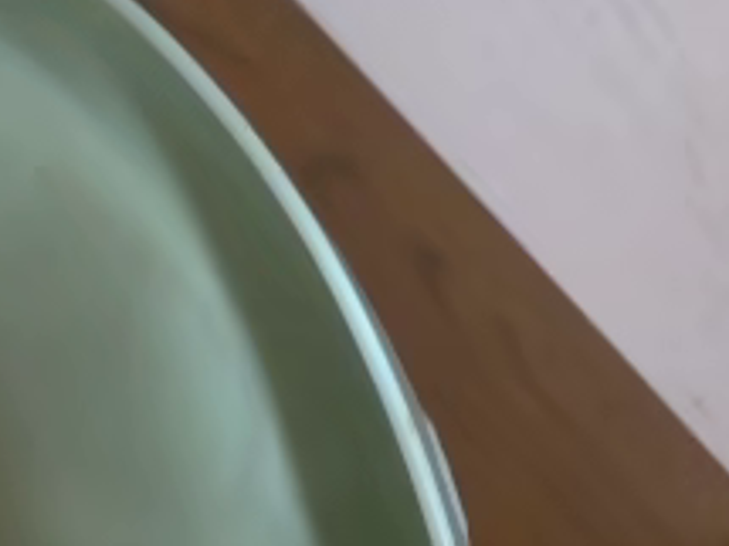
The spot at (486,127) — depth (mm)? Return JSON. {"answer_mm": 635}
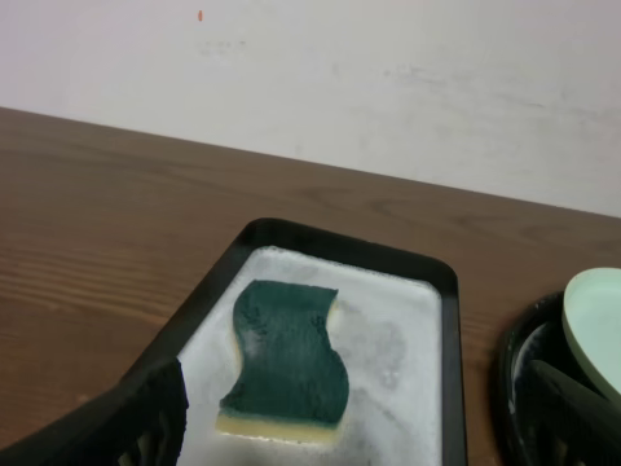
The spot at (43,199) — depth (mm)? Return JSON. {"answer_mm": 440}
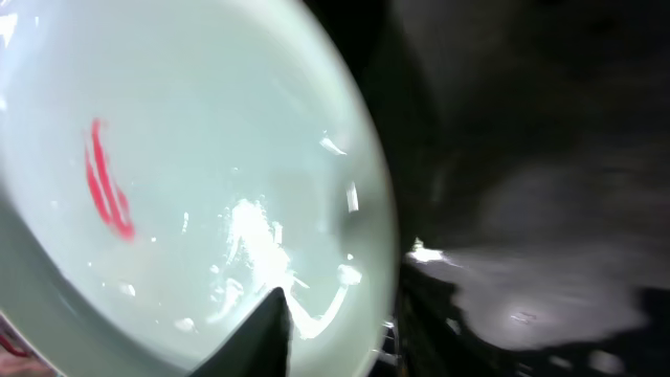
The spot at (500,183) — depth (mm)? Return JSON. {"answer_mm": 88}
